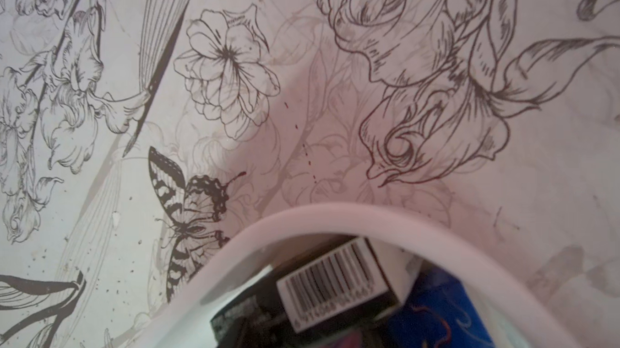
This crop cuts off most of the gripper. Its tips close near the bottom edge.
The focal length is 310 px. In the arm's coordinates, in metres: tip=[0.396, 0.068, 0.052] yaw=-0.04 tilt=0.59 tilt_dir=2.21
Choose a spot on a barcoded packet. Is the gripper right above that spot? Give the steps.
Barcoded packet: at (331, 284)
Spot straight below the gripper: (308, 334)
Error right in the image: about 0.009 m
Error up in the image: about 0.018 m
Image right, in the arm's axes = (cos(yaw), sin(yaw)) = (cos(-0.04), sin(-0.04)) = (0.999, -0.040)
Image up, in the arm's axes = (-sin(yaw), cos(yaw)) = (0.040, 0.999)
Move = error right * image right + error up * image up = 0.009 * (0.999, -0.040) + 0.018 * (0.040, 0.999) = (0.010, 0.018) m
New position = tip + move = (0.396, 0.068) + (0.010, 0.018) = (0.406, 0.086) m
Distance to move = sqrt(0.010^2 + 0.018^2) = 0.021 m
Lined up (within 0.02 m)? 0.021 >= 0.02, so no
